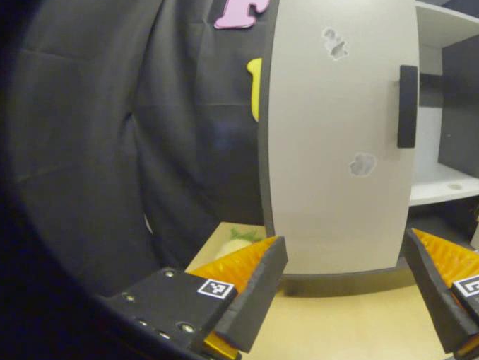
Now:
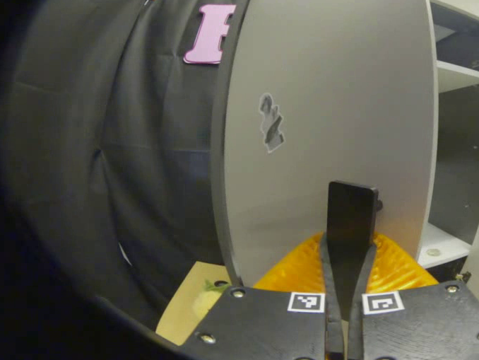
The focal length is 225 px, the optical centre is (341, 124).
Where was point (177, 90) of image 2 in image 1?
[210, 52]
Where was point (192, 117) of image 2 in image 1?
[225, 74]
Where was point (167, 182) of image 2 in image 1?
[200, 134]
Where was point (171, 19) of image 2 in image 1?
out of view
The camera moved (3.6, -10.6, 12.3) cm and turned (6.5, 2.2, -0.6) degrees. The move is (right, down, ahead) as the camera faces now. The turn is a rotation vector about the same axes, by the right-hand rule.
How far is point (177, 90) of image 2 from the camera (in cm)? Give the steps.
In image 1: (210, 52)
Lens distortion: too large to triangulate
Estimated depth: about 64.9 cm
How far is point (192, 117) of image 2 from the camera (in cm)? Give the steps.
In image 1: (225, 74)
Lens distortion: too large to triangulate
Estimated depth: about 66.1 cm
